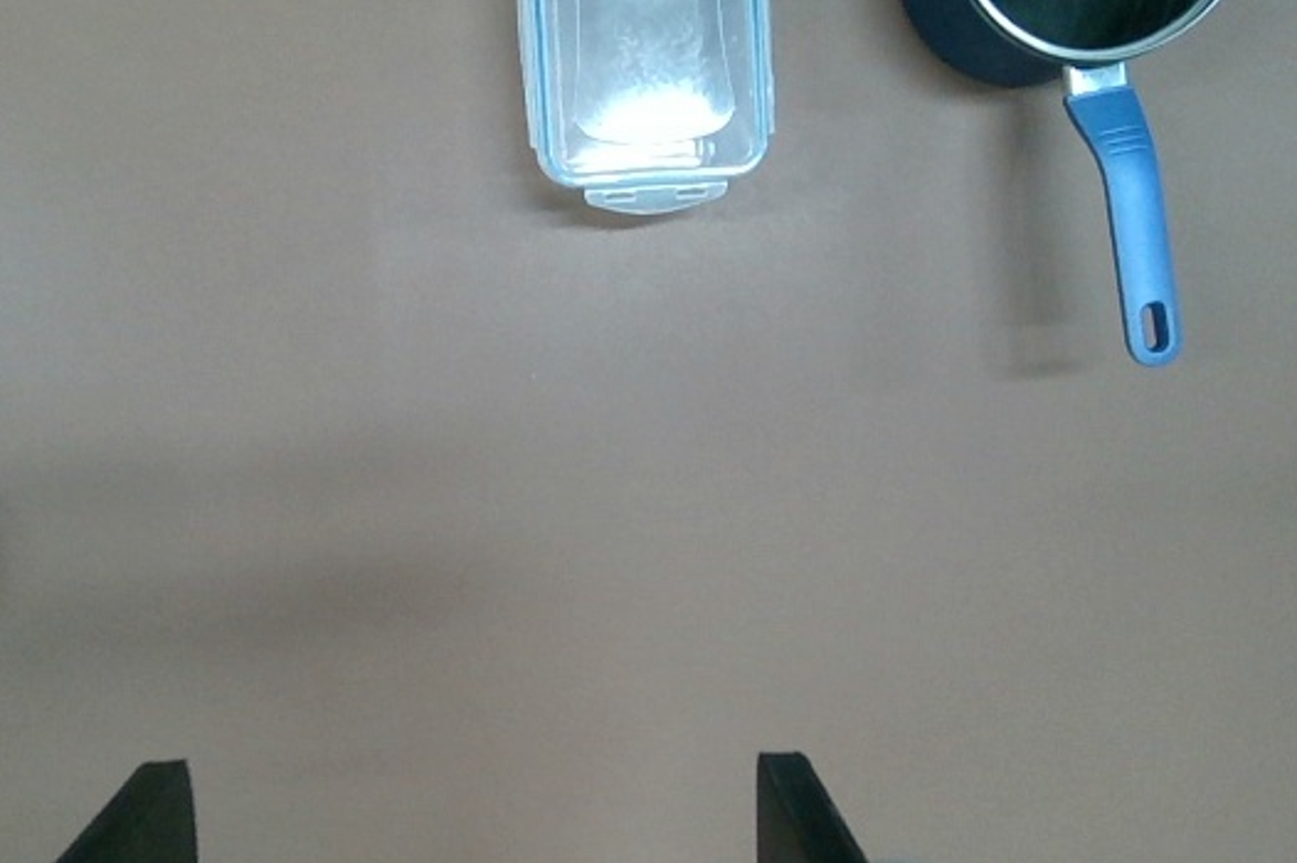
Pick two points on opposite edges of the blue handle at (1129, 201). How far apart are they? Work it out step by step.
Real size ≈ 15.6 cm
Endpoints: (1101, 90), (1170, 360)
Size in pixels = √((1170 - 1101)² + (360 - 90)²) = 279 px
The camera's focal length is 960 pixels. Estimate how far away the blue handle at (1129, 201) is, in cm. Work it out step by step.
Depth = focal length × real size / size in pixels = 960 × 15.6 / 279 = 53.7 cm
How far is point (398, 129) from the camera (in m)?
0.595
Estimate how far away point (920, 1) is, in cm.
57.7
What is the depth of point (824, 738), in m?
0.651
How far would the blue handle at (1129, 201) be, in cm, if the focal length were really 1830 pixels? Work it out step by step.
Depth = focal length × real size / size in pixels = 1830 × 15.6 / 279 = 102.3 cm
